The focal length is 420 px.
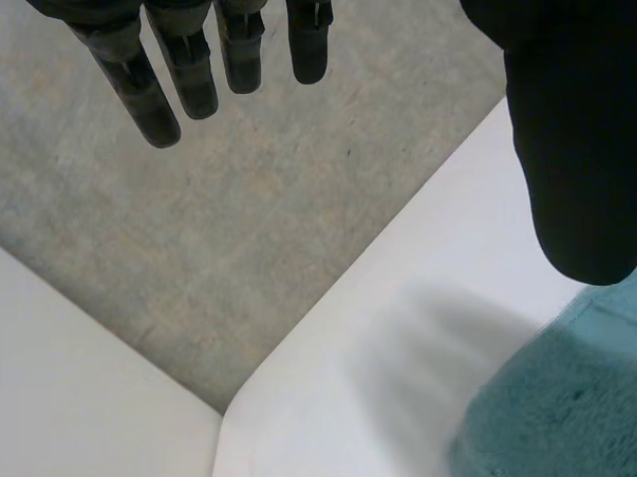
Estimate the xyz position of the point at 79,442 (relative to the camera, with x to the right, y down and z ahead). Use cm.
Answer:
(-19.4, 16.7, 33.7)

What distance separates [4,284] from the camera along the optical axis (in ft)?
1.400

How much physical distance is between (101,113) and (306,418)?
40.3cm

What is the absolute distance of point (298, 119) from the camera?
0.505 meters

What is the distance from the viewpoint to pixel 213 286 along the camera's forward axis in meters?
0.520

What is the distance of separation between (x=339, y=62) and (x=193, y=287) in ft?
1.081

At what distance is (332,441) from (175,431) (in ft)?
0.741

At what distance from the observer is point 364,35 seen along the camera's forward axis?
19.73 inches

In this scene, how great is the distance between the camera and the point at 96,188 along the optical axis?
48.8cm

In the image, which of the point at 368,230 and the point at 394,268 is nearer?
the point at 394,268

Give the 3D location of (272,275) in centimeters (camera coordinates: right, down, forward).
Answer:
(-5.9, 4.7, 52.7)

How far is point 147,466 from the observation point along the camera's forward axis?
14.37 inches

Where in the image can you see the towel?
(576, 401)

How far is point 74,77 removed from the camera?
0.469 meters

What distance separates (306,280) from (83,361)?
0.259 m

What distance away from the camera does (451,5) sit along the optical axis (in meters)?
0.509

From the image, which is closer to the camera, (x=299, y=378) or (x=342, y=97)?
(x=299, y=378)
